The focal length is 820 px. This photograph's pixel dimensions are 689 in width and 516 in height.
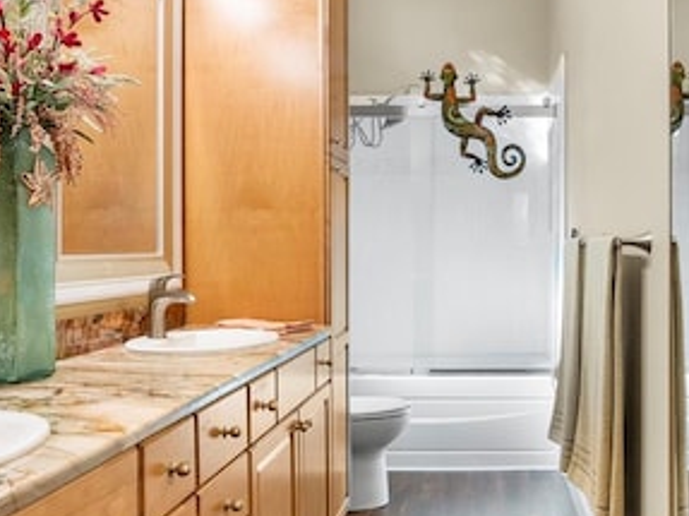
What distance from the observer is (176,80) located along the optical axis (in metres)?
2.96

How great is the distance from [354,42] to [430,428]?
6.88 ft

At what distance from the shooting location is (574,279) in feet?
9.37

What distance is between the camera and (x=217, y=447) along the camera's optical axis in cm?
176

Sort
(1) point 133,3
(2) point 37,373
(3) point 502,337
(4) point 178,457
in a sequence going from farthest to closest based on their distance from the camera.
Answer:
(3) point 502,337 > (1) point 133,3 > (2) point 37,373 > (4) point 178,457

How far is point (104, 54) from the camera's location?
98.1 inches

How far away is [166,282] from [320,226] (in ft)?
1.97

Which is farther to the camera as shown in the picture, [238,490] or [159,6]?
[159,6]

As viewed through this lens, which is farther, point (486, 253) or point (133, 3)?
point (486, 253)

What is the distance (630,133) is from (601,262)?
40cm

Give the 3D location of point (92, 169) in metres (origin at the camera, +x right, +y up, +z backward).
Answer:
(-0.68, 0.25, -2.44)

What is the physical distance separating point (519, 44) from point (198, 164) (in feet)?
6.89

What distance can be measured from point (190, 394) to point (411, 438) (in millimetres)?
2717

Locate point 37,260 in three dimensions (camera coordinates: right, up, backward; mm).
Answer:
(-638, -5, -1890)

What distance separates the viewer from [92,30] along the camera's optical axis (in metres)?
2.43

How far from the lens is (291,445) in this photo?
2397 millimetres

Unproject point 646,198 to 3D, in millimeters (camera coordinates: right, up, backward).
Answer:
(755, 150, -1958)

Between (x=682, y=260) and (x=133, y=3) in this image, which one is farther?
(x=133, y=3)

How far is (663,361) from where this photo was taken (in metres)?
1.78

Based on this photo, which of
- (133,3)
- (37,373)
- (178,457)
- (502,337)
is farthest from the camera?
(502,337)

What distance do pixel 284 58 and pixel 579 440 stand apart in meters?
1.66

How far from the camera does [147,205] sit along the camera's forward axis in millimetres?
2755

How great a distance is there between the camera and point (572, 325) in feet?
9.09
